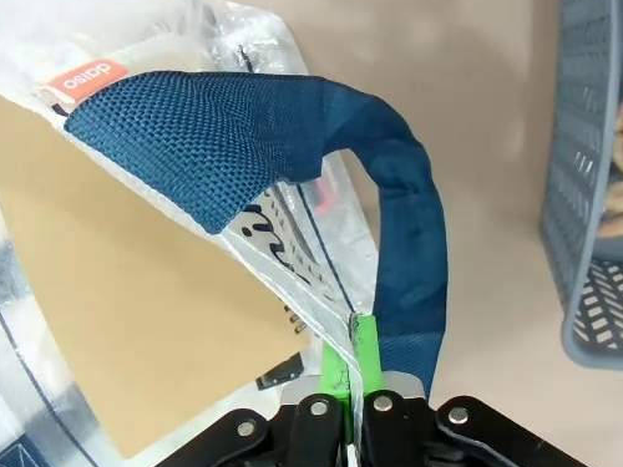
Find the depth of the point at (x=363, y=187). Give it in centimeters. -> Close to 33.1 centimeters.
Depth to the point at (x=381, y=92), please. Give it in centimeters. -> Around 31.2 centimeters.
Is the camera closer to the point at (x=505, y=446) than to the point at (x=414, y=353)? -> yep
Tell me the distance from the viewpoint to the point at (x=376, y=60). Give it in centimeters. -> I'd say 30.7 centimeters.
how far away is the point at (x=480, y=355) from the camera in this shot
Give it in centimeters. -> The point at (x=480, y=355) sits about 33.2 centimeters away.
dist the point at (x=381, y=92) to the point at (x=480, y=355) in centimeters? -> 21.3 centimeters or so.
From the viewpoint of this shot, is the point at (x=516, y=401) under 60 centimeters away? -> yep
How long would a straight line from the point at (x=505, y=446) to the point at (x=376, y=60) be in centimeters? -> Approximately 27.9 centimeters.
